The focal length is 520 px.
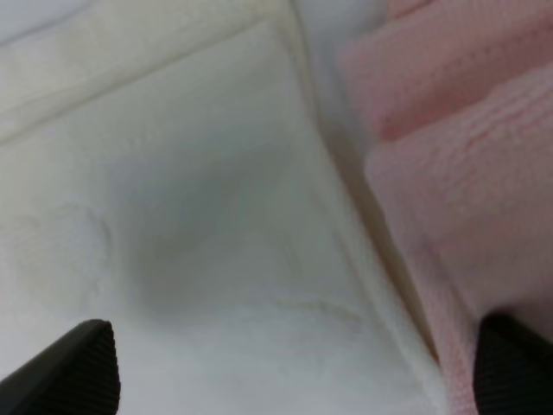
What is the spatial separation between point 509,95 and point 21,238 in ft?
0.396

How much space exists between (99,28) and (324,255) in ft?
0.237

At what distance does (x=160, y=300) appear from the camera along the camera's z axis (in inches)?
5.42

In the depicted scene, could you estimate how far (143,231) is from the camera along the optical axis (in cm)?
13.0

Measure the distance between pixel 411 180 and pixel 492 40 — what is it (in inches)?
1.20

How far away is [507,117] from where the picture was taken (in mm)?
101

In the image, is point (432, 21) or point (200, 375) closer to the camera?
point (432, 21)

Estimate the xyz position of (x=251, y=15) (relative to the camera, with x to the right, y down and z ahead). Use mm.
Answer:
(-6, -41, 111)

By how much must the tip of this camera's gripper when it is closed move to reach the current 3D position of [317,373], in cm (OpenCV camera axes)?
(0.6, 1.2, 1.3)

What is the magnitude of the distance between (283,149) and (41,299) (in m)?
0.081

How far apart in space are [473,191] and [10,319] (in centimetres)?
12.7

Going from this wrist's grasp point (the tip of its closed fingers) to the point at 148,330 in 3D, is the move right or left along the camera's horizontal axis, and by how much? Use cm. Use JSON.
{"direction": "left", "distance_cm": 3.9}

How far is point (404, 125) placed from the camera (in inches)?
4.35

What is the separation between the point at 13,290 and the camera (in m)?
0.145

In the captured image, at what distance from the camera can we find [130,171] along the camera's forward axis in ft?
0.412

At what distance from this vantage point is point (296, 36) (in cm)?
11.0

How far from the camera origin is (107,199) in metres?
0.130

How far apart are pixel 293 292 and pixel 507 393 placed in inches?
1.99

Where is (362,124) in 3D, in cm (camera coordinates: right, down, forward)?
(1.8, -1.9, 11.5)

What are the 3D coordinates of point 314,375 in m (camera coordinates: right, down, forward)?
(0.009, 0.043, 0.137)

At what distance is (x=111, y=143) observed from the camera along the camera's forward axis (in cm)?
12.6

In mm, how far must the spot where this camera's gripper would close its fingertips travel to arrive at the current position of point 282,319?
10
